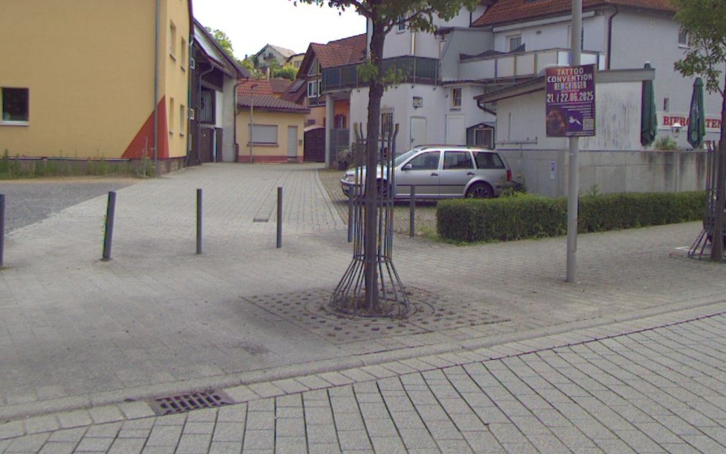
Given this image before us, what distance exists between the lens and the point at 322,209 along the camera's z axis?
1510 cm

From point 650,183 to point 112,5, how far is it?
17.8 metres

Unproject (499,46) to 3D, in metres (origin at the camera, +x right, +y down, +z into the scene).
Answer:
(6.57, -8.37, 33.21)

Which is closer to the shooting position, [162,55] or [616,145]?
[616,145]

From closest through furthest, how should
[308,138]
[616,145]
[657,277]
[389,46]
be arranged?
[657,277]
[616,145]
[389,46]
[308,138]

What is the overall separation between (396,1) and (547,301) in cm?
345

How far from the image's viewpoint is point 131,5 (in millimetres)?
23161

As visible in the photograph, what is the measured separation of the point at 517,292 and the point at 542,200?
18.9ft

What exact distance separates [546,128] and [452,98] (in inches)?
924

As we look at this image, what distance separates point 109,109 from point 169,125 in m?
3.40

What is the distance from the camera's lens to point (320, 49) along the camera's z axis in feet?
178

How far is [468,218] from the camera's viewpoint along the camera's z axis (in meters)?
12.0

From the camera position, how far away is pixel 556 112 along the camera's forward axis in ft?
28.8

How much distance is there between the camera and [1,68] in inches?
869

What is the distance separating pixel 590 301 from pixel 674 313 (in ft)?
2.70

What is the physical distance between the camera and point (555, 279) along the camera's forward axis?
8854mm

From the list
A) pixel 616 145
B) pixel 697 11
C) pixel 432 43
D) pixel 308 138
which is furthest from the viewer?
pixel 308 138

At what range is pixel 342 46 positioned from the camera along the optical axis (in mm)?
56086

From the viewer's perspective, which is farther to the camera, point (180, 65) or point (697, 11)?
point (180, 65)

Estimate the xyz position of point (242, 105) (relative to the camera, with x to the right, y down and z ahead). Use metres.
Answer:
(-7.68, -7.42, 42.92)

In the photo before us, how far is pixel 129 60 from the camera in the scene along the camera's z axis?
76.6ft

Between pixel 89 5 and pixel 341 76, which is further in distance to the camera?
pixel 341 76

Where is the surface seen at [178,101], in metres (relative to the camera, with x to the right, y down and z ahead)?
(-8.36, -5.44, 30.61)
